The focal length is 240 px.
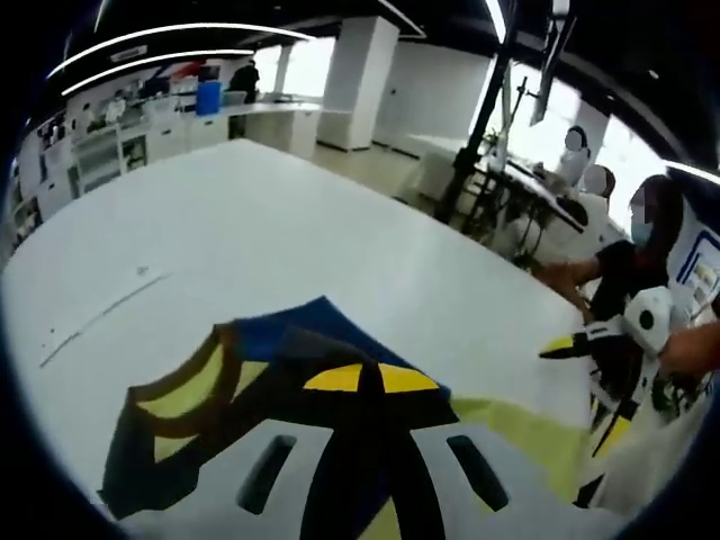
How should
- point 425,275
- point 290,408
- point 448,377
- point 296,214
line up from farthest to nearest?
point 296,214
point 425,275
point 448,377
point 290,408

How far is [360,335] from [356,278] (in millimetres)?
85

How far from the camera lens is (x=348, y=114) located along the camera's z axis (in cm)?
316.9

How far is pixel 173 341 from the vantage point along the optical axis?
16.2 cm

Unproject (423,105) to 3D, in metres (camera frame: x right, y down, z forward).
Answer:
(0.976, -2.924, 3.550)

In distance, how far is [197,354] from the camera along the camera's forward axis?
0.531 ft

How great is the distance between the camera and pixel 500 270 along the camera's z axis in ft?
1.250

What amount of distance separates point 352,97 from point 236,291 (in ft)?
12.871

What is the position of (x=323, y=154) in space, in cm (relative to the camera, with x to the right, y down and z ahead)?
(-70.6, -169.7, 331.3)

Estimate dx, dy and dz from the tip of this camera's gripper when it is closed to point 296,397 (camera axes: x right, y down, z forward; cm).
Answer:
(-2.6, 0.1, -4.4)

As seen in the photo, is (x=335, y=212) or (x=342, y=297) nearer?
(x=342, y=297)

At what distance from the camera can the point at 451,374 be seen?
0.694 feet

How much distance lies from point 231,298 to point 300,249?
0.387ft

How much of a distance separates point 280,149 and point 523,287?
2.875m

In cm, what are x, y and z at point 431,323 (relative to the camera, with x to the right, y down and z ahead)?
(7.0, 6.5, 25.9)

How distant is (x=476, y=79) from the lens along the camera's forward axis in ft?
9.360

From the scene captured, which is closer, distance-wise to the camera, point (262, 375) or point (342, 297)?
point (262, 375)

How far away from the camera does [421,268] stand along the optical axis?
332 mm

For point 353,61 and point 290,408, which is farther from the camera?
point 353,61

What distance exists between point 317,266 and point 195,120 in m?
2.069

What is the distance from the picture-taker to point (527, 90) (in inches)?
35.85

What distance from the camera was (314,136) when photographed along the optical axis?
8.615ft

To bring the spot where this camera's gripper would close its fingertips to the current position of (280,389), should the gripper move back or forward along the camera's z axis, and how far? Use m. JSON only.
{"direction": "forward", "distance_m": 0.039}

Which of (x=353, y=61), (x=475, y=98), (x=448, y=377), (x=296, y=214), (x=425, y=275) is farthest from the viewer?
(x=475, y=98)

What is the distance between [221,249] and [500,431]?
383mm

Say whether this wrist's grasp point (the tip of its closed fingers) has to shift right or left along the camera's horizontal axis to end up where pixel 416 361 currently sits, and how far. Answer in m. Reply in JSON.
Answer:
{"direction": "right", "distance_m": 0.048}

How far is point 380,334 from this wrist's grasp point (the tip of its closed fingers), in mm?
111
